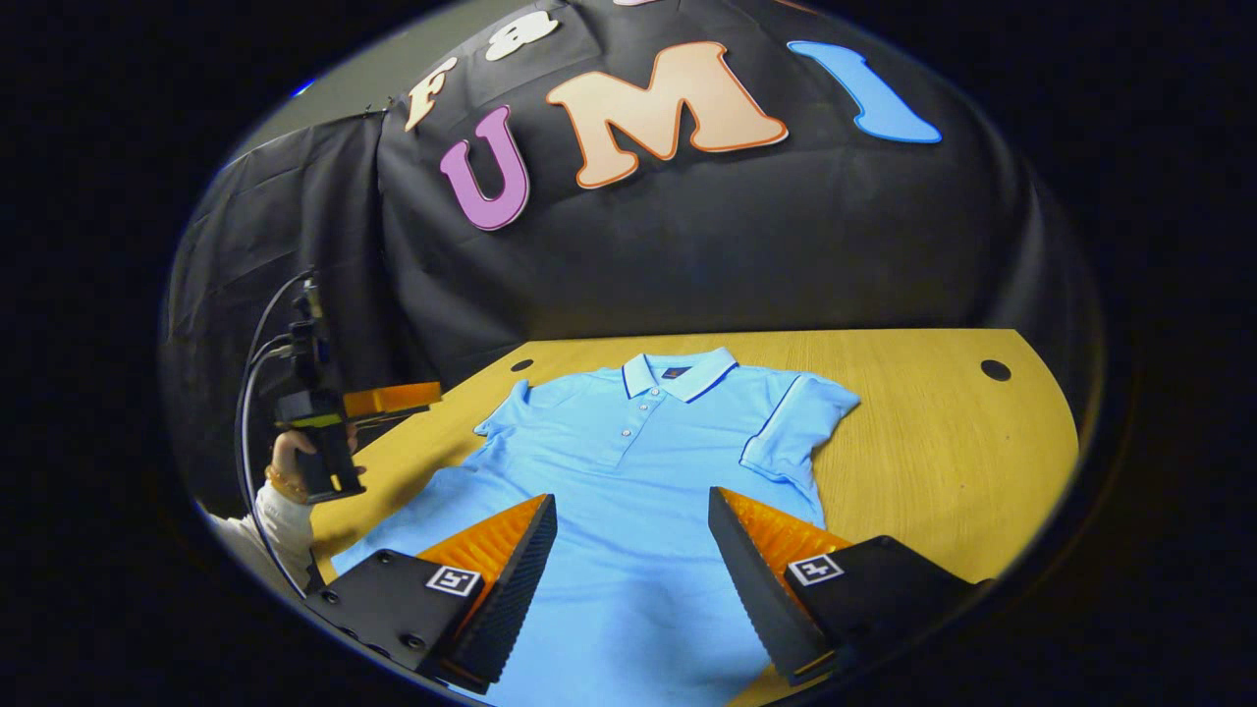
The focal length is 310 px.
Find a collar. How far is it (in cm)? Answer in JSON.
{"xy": [709, 364], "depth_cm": 44.4}
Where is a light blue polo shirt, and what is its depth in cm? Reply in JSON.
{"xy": [622, 438], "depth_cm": 34.7}
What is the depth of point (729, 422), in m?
0.327
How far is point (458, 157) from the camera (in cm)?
46.4
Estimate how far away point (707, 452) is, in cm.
29.2
